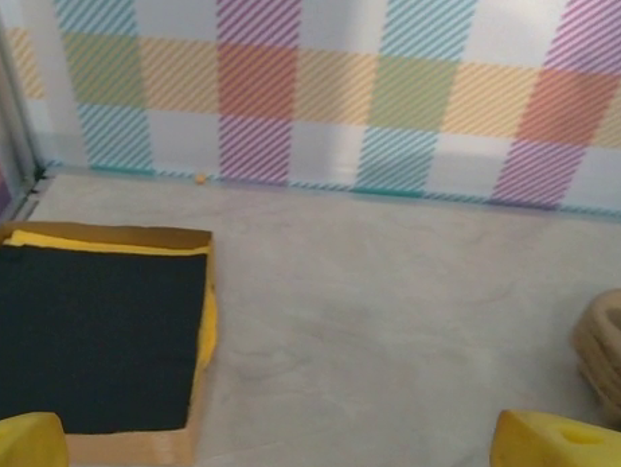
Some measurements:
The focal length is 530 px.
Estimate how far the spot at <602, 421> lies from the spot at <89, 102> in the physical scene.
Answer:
62.3 centimetres
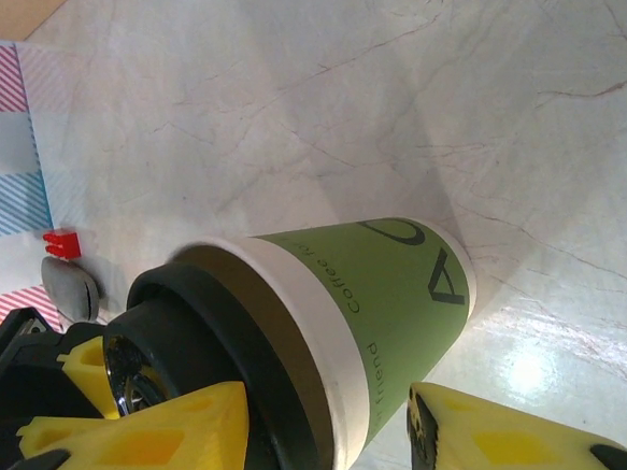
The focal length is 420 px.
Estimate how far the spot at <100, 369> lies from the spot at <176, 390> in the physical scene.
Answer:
10.7 centimetres
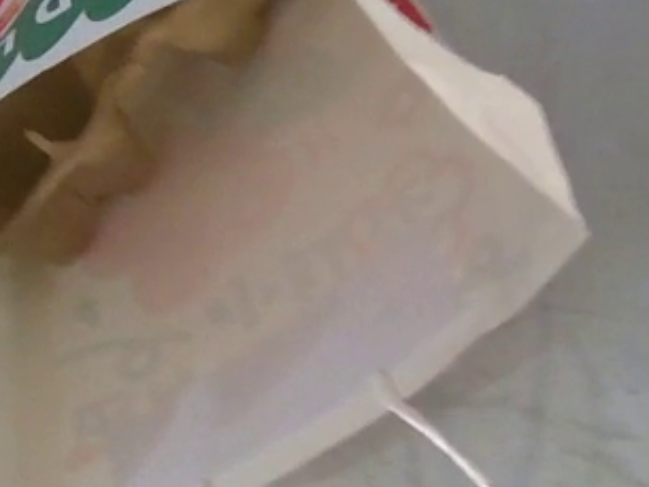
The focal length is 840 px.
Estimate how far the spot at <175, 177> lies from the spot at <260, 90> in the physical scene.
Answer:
5.4 centimetres
